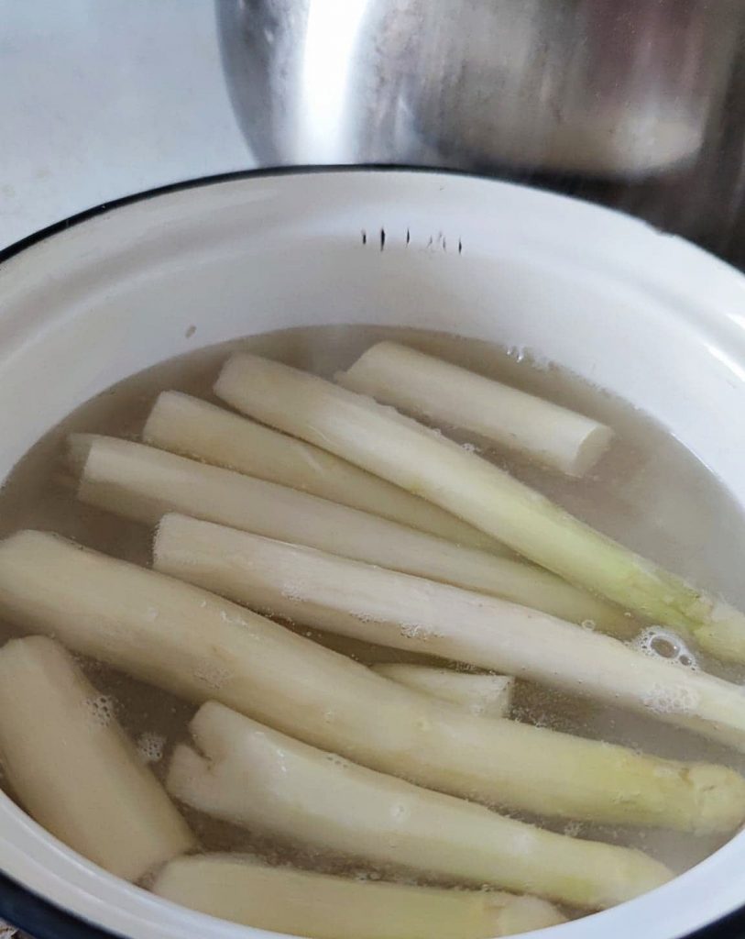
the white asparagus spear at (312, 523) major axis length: 155 mm
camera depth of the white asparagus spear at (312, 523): 393 mm
